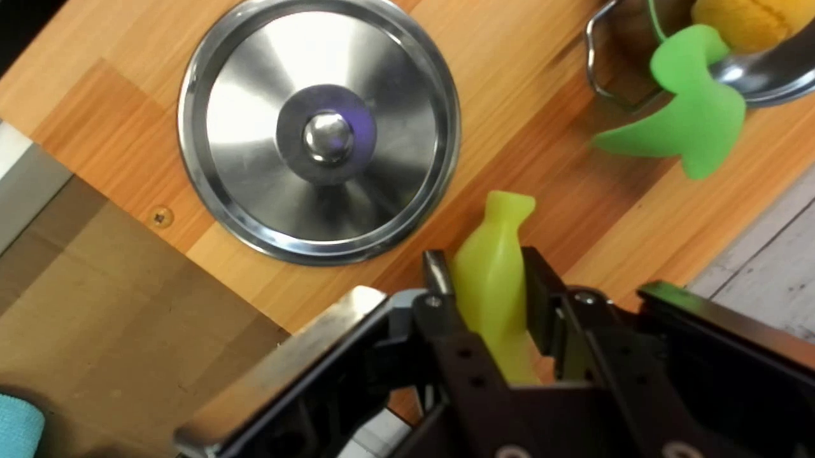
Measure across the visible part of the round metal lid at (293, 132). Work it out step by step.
Real span ≈ 9.8 cm
Edge pixels: (179, 132), (460, 132)
Span in pixels = 460 - 179 = 281 px
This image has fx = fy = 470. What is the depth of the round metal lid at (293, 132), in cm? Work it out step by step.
Depth = focal length × real span / span in pixels = 470 × 9.8 / 281 = 16.4 cm
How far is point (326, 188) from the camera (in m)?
0.172
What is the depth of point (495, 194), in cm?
16.6
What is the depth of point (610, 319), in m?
0.115
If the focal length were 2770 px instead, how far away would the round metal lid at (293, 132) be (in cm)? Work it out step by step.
Depth = focal length × real span / span in pixels = 2770 × 9.8 / 281 = 96.6 cm
